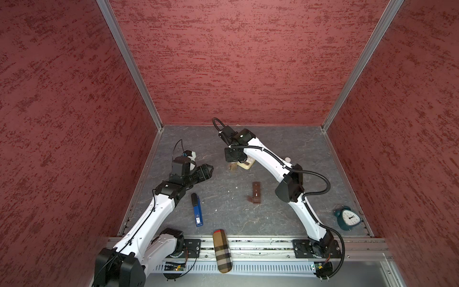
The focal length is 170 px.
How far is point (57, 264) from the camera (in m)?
0.558
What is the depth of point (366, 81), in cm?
88.8
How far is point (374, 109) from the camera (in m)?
0.831
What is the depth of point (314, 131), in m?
1.206
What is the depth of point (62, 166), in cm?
56.9
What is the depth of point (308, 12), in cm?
73.5
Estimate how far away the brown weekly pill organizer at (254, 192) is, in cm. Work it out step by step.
Endpoints: (254, 181), (254, 203)
True span ~ 11.4 cm
Span in pixels = 203 - 181 = 22 px
Distance from the camera = focal length * true span / span in pixels = 170 * 11.4 / 22 = 88.1 cm
